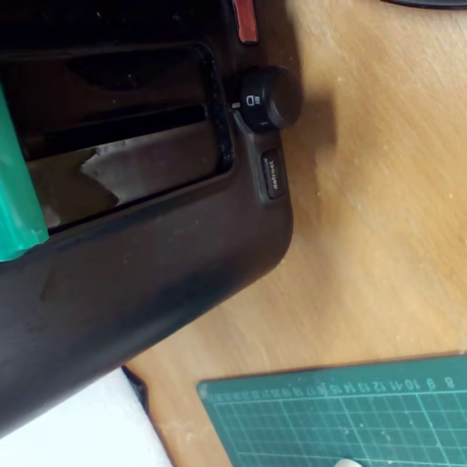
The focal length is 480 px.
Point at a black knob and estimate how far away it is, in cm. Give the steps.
Pixel: (270, 98)
Opposite edges: (239, 99), (301, 99)
Apparent size = 301 - 239 = 62 px
True size ≈ 3.8 cm
Depth = focal length × true size / apparent size = 480 × 3.8 / 62 = 29.4 cm
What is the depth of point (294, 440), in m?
0.462
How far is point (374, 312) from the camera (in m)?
0.358
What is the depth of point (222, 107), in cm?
26.8
